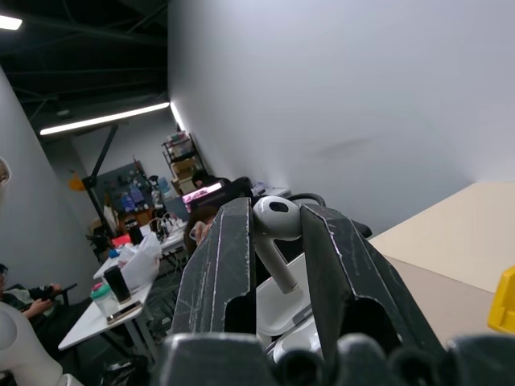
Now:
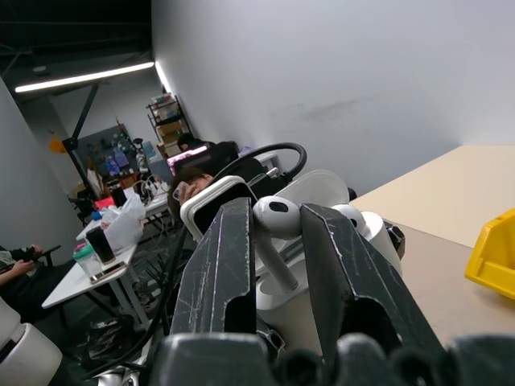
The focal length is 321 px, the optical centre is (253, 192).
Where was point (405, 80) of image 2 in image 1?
[414, 121]
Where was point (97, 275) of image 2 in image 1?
[114, 315]
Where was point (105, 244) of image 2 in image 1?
[122, 283]
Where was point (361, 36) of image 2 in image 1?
[369, 80]
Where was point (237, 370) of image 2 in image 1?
on the gripper
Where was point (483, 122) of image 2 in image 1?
[494, 161]
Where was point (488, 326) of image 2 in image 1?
out of view
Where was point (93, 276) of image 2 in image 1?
[110, 315]
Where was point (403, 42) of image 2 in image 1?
[409, 85]
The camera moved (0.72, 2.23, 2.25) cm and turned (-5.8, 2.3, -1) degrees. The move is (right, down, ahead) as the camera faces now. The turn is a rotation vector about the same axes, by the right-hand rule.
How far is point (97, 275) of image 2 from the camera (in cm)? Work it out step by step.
Match in image 1: (114, 315)
Lens distortion: small
Corrected for the turn = (114, 315) rotated by (5.8, -2.3, 1) degrees = (101, 278)
Disparity in x = 101 - 97 = 4 px, too small to triangulate
Depth ≈ 143.0 cm
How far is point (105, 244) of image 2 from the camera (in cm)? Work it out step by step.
Match in image 1: (122, 283)
Lens distortion: small
Corrected for the turn = (122, 283) rotated by (5.8, -2.3, 1) degrees = (109, 248)
Disparity in x = 109 - 105 = 4 px, too small to triangulate
Depth ≈ 147.4 cm
